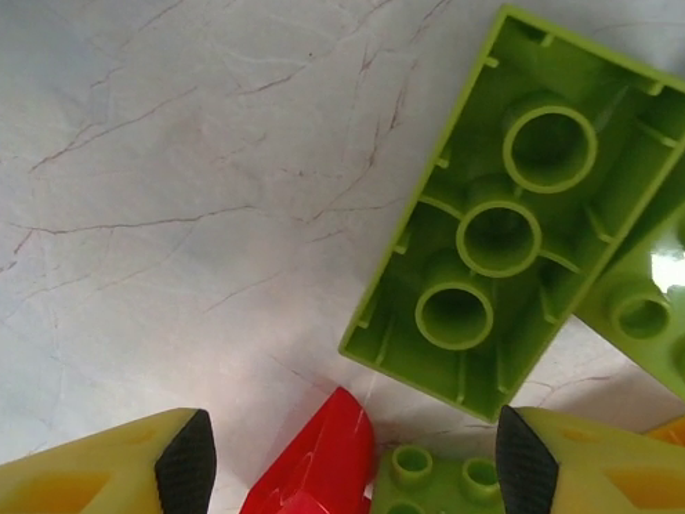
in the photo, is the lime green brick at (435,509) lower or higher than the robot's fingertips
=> lower
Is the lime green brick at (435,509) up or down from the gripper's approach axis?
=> down
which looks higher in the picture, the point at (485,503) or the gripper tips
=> the gripper tips
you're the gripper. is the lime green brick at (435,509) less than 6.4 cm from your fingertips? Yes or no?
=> yes
